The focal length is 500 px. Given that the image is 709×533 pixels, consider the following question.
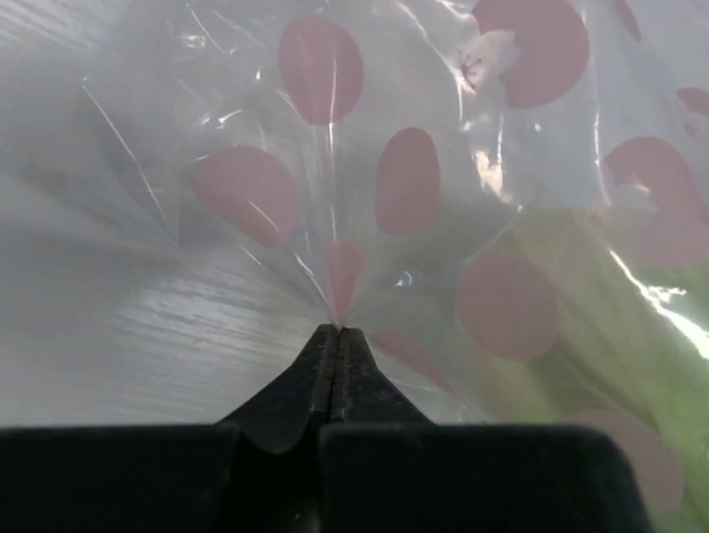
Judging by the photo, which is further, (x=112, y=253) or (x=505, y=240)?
(x=505, y=240)

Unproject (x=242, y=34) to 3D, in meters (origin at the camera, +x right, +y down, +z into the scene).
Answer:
(-0.038, -0.078, 0.168)

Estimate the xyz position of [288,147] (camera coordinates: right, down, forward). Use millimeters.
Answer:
(-24, -43, 178)

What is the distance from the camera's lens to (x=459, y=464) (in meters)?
0.032

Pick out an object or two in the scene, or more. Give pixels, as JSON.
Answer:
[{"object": "film", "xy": [697, 339]}]

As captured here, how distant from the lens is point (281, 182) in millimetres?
178

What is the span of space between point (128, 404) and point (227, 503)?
0.511 ft

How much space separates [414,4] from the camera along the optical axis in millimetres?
194

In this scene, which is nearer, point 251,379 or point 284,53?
point 284,53

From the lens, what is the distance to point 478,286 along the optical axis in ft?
0.674

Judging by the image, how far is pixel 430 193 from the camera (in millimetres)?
201

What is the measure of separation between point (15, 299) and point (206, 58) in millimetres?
95

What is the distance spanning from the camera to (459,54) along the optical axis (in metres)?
0.207

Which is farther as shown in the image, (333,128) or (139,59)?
(333,128)

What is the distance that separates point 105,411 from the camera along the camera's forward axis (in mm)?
169

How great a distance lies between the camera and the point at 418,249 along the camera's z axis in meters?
0.199

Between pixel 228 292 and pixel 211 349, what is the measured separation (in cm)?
2.3

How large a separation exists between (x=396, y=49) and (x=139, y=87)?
96 mm
